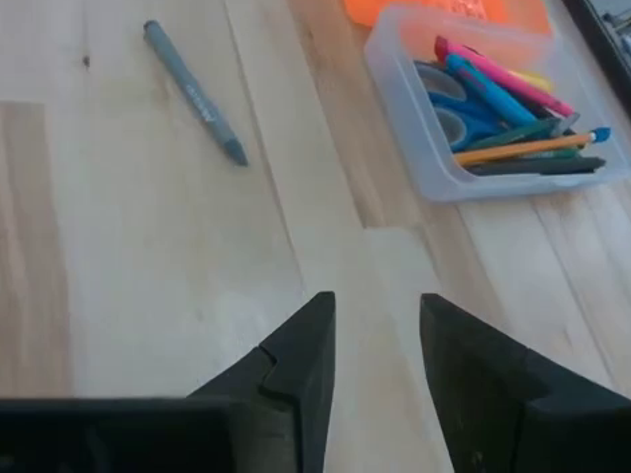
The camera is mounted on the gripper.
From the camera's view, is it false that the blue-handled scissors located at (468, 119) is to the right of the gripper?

no

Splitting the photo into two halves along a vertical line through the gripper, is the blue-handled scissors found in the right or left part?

right

